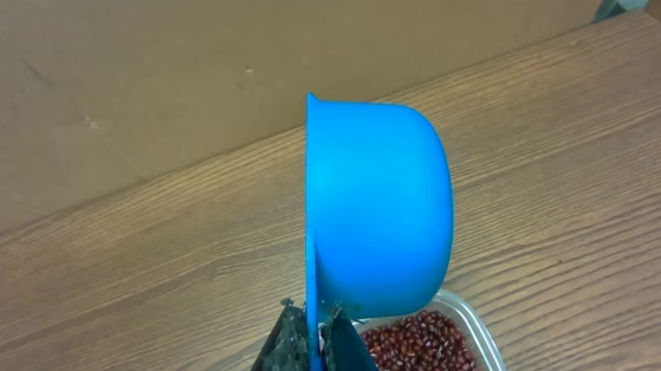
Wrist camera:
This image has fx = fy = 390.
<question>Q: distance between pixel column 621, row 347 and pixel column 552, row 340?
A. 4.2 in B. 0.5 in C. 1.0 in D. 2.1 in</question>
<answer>D. 2.1 in</answer>
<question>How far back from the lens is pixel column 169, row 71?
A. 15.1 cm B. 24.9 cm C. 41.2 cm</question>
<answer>C. 41.2 cm</answer>
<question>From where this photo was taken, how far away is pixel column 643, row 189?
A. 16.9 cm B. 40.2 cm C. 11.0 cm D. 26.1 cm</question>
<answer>B. 40.2 cm</answer>
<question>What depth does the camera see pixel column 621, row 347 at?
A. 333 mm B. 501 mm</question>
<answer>A. 333 mm</answer>
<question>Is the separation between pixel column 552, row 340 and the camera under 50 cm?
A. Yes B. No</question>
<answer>A. Yes</answer>
